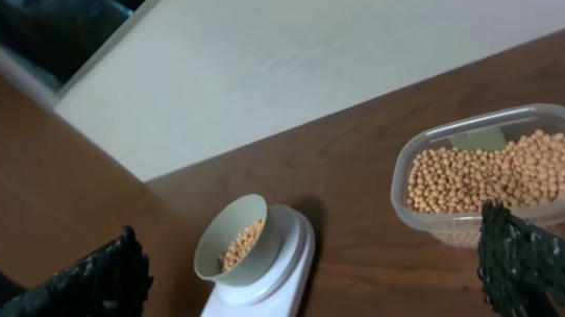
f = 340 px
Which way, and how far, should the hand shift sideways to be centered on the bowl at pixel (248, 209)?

left by 7.4 cm

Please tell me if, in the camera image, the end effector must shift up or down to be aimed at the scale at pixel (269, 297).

down

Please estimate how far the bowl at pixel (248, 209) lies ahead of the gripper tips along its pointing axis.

30.8 cm

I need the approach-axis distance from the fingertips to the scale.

20.2 cm

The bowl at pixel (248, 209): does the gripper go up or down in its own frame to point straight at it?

down

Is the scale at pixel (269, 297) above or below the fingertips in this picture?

below

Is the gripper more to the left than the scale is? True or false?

false

